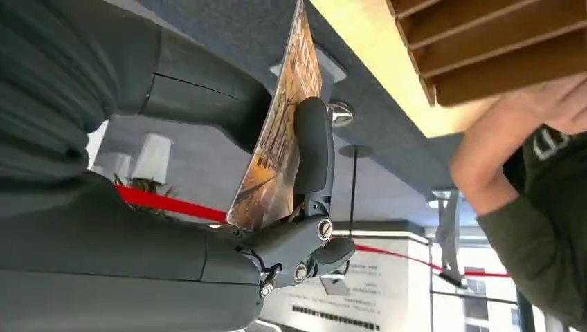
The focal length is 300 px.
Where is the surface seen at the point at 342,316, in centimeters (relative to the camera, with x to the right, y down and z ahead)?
(88.4, 268.8, 539.1)

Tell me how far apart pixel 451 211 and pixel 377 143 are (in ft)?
5.400

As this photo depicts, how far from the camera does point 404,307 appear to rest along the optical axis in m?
4.899

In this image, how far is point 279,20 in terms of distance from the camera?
1323 millimetres

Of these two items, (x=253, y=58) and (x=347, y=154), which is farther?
(x=347, y=154)

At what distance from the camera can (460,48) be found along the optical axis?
8.96 inches

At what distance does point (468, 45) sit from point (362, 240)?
5.791 m

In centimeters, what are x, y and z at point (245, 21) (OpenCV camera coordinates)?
(-22.0, -66.5, 134.6)

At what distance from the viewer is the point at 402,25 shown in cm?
22.4

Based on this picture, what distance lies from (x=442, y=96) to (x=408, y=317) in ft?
18.002

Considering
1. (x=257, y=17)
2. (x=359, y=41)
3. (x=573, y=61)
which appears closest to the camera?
(x=573, y=61)

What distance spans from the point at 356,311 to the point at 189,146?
4210mm

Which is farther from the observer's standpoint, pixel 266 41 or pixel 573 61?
pixel 266 41

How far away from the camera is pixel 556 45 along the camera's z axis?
0.211m

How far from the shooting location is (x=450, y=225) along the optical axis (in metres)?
3.366

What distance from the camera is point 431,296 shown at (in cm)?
530.8

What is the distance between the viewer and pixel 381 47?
0.390m

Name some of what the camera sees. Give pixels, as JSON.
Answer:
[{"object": "card", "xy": [280, 132]}]
